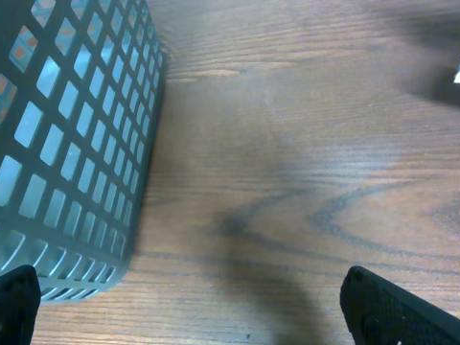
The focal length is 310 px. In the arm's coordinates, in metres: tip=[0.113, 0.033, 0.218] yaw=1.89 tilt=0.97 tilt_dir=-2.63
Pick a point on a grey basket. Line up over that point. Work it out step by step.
Grey basket: pixel (17, 144)
Spot straight below the gripper: (252, 320)
Offset right in the image ≈ -0.097 m
Offset up in the image ≈ 0.075 m
Image right, in the arm's axes = (cos(yaw), sin(yaw)) = (cos(1.89), sin(1.89)) = (-0.314, 0.949)
Image up, in the arm's axes = (-sin(yaw), cos(yaw)) = (-0.949, -0.314)
Move = offset right × image right + offset up × image up = -0.097 × (-0.314, 0.949) + 0.075 × (-0.949, -0.314) = (-0.041, -0.116) m
New position = tip + move = (0.113, 0.033) + (-0.041, -0.116) = (0.072, -0.083) m
Length of the move = √((-0.041)² + (-0.116)²) = 0.123 m
Lined up before moving (within 0.02 m)? 0.123 ≥ 0.02, so no
